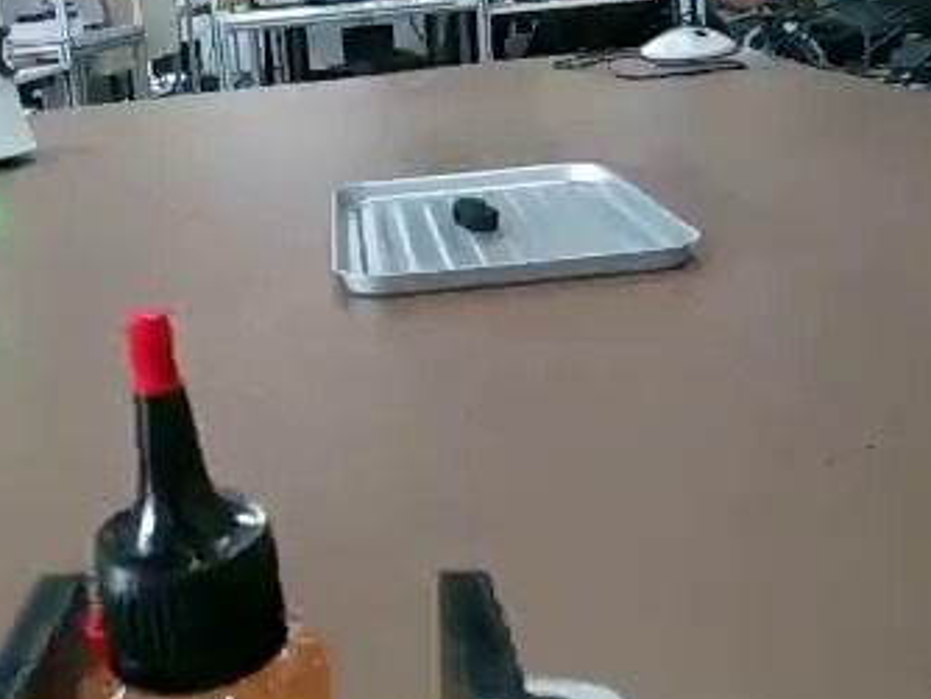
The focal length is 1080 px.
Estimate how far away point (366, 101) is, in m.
1.441
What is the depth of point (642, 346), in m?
0.460
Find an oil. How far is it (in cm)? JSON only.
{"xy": [210, 675], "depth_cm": 12.2}
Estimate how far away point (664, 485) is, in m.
0.340
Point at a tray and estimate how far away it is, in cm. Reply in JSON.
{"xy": [514, 229], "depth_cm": 67.1}
